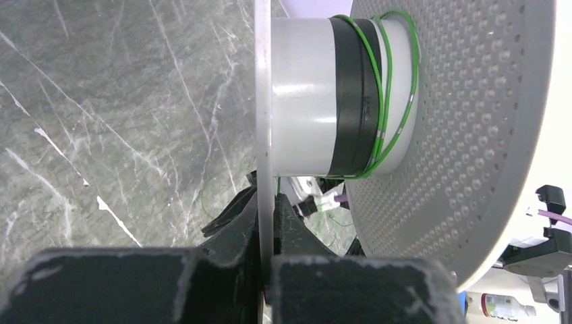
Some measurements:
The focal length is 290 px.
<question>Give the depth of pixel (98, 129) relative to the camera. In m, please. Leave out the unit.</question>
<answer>0.419</answer>
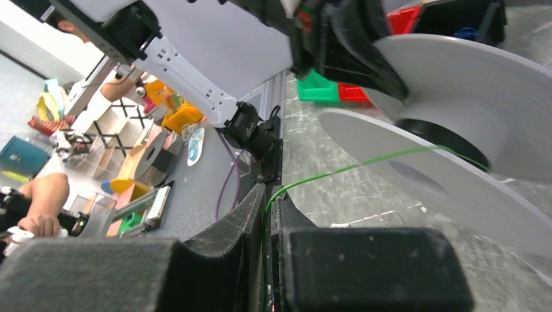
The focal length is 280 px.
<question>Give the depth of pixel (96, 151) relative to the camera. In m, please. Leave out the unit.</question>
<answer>2.557</answer>
